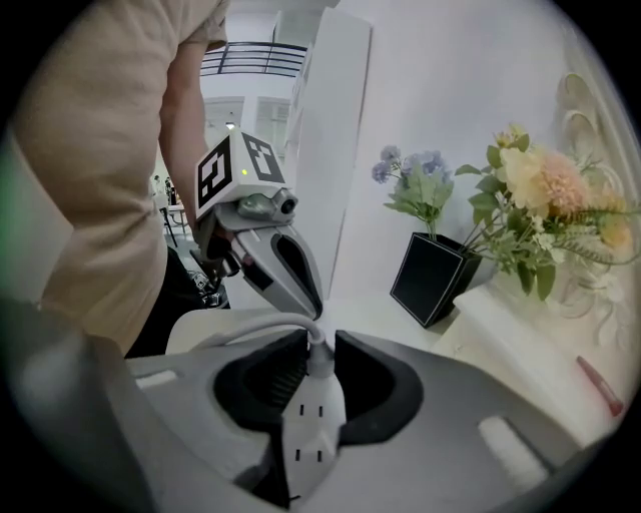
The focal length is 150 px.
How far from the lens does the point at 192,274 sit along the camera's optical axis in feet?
3.853

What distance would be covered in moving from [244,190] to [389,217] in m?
0.461

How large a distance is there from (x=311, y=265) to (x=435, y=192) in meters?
0.242

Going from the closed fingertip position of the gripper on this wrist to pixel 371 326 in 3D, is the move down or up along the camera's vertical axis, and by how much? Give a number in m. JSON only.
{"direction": "down", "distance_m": 0.052}

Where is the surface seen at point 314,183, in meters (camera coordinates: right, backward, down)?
(-0.028, -0.686, -0.345)

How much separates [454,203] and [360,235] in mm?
430

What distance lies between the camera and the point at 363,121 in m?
0.563

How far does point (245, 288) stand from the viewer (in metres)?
0.840

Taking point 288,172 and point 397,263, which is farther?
point 288,172

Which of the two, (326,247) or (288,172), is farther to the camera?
(288,172)

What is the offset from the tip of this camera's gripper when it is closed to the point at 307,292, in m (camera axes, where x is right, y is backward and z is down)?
(-0.005, -0.038, -0.017)

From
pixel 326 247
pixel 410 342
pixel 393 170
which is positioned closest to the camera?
pixel 410 342

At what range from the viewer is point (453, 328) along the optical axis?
0.133 metres

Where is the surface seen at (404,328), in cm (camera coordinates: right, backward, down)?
(12.7, -20.1, 11.1)

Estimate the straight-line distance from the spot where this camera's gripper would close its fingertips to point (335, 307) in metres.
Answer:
0.141

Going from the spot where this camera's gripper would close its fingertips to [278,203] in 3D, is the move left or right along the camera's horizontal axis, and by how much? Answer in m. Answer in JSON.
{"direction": "left", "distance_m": 0.037}

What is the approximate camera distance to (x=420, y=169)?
225mm

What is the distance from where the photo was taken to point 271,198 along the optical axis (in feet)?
0.501

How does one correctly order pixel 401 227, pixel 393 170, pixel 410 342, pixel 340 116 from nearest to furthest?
pixel 410 342
pixel 393 170
pixel 401 227
pixel 340 116

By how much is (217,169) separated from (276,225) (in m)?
0.082

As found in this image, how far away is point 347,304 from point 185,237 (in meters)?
3.253

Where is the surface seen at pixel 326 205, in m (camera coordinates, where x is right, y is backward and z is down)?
(0.027, -0.753, -0.255)

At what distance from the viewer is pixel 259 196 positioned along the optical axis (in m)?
0.137

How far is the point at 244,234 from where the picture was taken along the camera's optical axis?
4.99 inches

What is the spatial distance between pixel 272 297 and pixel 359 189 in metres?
0.653

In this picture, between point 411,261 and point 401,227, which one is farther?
point 401,227

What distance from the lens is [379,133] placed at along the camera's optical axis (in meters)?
0.470
